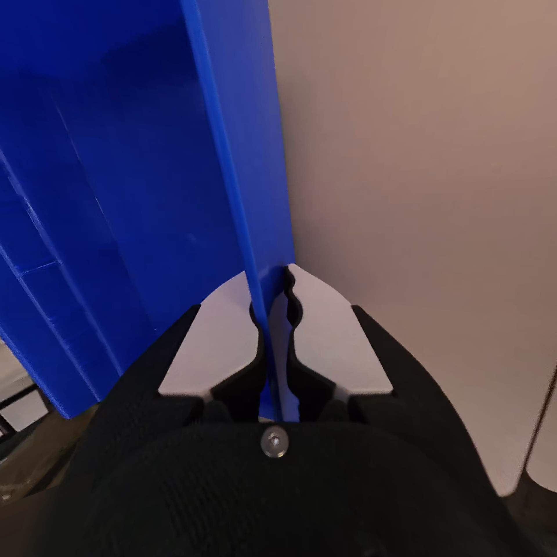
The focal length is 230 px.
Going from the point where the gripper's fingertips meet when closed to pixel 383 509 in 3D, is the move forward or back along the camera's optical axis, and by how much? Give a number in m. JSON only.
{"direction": "back", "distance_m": 0.104}

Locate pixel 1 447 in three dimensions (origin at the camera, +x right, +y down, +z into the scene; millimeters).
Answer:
(-982, 598, 828)

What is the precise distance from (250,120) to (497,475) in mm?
354

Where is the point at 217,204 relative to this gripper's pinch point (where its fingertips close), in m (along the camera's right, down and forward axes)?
(-0.042, -0.046, 0.022)

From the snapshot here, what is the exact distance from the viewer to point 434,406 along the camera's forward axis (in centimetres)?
6.0

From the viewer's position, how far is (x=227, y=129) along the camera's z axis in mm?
68

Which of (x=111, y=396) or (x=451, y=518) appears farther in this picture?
(x=111, y=396)

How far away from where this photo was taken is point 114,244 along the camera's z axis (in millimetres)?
215

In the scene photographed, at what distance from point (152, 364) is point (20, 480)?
56.3cm

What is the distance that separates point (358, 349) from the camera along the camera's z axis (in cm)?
7.6

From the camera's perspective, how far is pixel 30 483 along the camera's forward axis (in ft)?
1.201

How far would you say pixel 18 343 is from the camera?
170 mm

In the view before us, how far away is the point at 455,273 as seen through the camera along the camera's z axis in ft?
0.590

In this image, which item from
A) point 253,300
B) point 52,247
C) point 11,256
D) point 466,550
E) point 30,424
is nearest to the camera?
point 466,550

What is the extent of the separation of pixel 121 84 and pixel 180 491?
21.7 centimetres

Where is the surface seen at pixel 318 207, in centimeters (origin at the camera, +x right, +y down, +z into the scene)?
(3.5, -6.2, 20.3)

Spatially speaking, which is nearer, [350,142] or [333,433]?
[333,433]

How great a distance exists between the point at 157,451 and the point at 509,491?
0.342 m

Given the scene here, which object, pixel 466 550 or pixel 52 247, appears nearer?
pixel 466 550

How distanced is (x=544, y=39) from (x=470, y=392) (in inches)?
9.64

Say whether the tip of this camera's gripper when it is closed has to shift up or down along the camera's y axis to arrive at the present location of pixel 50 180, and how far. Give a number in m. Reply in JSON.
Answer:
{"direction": "up", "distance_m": 0.067}

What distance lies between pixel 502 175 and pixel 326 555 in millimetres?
211

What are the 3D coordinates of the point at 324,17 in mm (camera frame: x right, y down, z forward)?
(31, -177, 159)

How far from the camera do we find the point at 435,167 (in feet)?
0.535

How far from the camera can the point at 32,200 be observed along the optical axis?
0.169 m

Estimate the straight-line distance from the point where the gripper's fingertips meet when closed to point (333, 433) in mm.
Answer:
103

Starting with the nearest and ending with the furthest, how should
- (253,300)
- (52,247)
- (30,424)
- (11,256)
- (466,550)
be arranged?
(466,550)
(253,300)
(11,256)
(52,247)
(30,424)
